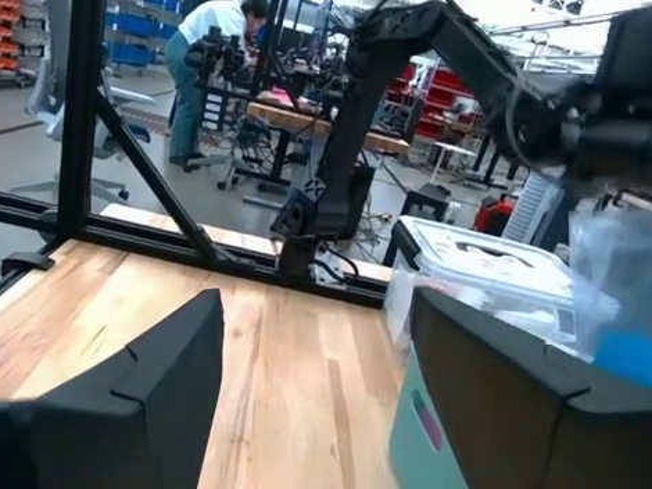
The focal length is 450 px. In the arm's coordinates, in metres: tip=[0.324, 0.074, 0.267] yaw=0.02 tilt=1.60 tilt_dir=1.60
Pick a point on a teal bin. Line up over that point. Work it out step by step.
Teal bin: pixel (421, 453)
Where the gripper would land: below the image
Gap right in the image ≈ 0.167 m
Gap up in the image ≈ 0.204 m
Image right, in the arm's axes = (cos(yaw), sin(yaw)) = (cos(0.02), sin(0.02)) = (1.000, 0.020)
Image up, in the arm's axes = (-sin(yaw), cos(yaw)) = (-0.020, 1.000)
Move = gap right × image right + gap up × image up = 0.167 × (1.000, 0.020) + 0.204 × (-0.020, 1.000) = (0.163, 0.207) m
Target = tip + move = (0.324, 0.074) + (0.163, 0.207) = (0.487, 0.281) m
Distance to move = √(0.163² + 0.207²) = 0.263 m
Lined up to begin with (within 0.02 m)? 0.263 ≥ 0.02, so no
